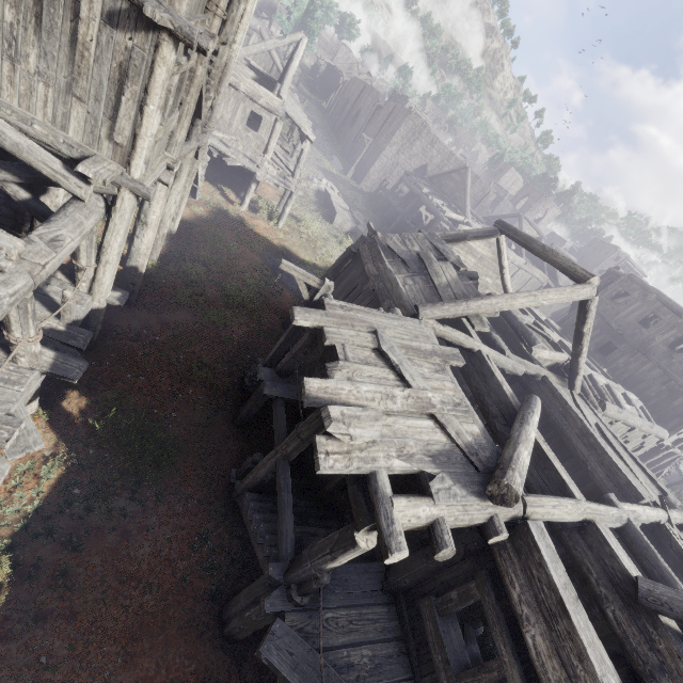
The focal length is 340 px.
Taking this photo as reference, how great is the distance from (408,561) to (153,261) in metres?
12.3

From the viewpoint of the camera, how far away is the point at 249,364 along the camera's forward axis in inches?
479

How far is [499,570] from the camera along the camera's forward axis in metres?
5.25

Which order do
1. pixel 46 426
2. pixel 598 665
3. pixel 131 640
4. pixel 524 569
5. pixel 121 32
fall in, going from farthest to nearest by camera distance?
1. pixel 46 426
2. pixel 131 640
3. pixel 121 32
4. pixel 524 569
5. pixel 598 665

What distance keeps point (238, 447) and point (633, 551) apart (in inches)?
375

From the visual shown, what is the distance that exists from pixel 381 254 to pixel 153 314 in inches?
304

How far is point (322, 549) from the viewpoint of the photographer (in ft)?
17.3

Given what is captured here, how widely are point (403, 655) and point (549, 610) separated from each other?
2785mm

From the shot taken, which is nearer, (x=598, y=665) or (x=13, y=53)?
(x=598, y=665)

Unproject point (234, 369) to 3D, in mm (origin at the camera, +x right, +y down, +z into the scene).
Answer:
(-3641, 960, 11594)

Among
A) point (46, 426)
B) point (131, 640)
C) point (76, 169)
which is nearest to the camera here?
point (131, 640)

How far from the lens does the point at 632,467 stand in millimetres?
10438

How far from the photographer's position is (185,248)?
14.3 meters

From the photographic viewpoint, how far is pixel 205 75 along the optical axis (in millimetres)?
8383

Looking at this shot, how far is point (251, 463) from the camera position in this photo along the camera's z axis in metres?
8.46

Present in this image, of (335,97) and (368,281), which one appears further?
(335,97)

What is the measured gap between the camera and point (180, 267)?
43.8 feet

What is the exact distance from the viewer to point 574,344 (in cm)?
1123

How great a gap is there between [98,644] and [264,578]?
113 inches

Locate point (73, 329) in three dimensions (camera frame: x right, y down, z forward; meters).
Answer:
(-5.87, -0.27, 7.46)

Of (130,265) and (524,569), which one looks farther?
(130,265)

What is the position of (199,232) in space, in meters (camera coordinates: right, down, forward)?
(-6.54, -5.02, 15.69)

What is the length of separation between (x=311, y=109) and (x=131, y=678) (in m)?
65.4
